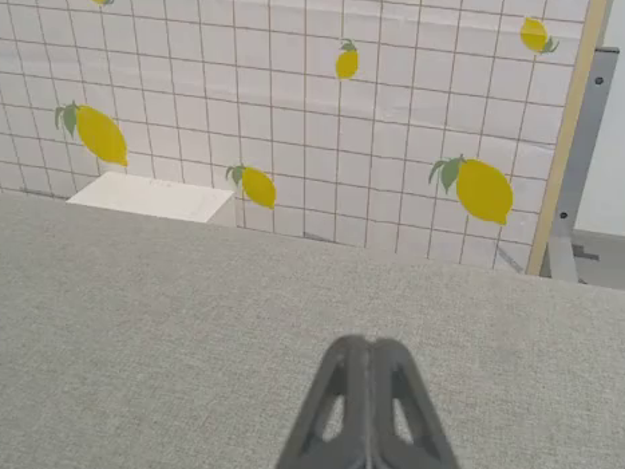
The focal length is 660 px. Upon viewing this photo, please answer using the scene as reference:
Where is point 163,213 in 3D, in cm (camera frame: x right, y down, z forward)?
(-21.2, -2.9, 97.2)

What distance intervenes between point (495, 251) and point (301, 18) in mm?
419

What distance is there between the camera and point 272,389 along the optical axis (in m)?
0.32

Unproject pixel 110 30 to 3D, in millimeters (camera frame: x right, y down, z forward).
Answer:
(-281, -285, 968)

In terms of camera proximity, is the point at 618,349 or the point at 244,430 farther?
the point at 618,349

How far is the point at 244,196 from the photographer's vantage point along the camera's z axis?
1.04 meters

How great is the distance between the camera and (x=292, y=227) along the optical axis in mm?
1024

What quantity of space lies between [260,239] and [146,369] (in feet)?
0.51

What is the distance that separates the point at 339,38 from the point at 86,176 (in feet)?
1.60

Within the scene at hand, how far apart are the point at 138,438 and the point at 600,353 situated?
0.25 m

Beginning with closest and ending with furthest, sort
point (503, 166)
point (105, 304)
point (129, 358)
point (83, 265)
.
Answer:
point (129, 358) → point (105, 304) → point (83, 265) → point (503, 166)

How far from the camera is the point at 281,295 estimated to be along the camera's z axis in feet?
1.31

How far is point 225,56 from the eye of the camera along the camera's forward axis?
0.94 meters

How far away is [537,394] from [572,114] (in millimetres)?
609

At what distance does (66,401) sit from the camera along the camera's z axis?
12.25 inches

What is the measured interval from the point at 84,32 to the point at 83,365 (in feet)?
2.51

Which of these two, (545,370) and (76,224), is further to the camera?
(76,224)

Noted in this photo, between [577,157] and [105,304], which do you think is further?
[577,157]

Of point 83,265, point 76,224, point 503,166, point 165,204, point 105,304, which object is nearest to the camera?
point 105,304

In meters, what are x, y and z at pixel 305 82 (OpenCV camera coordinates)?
(-0.007, -0.205, 0.922)

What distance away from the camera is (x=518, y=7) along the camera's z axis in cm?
80.5

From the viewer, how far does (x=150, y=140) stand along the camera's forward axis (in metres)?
1.04

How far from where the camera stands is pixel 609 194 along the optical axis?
41.64 inches
